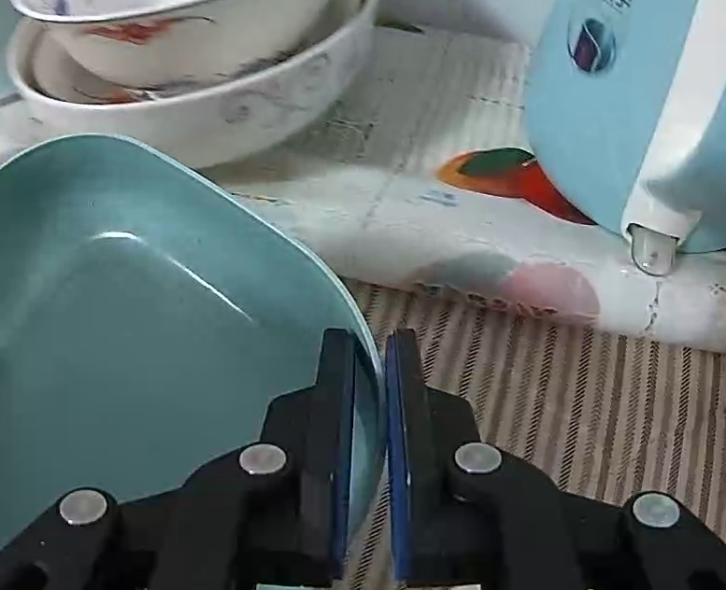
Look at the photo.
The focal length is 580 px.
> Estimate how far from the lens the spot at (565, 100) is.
22.6 centimetres
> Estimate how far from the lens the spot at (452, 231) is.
23.4 centimetres
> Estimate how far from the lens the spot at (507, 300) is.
22.5 centimetres
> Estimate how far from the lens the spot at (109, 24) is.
18.5 centimetres
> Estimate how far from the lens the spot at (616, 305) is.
21.3 centimetres
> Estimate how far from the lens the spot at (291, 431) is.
9.1 centimetres
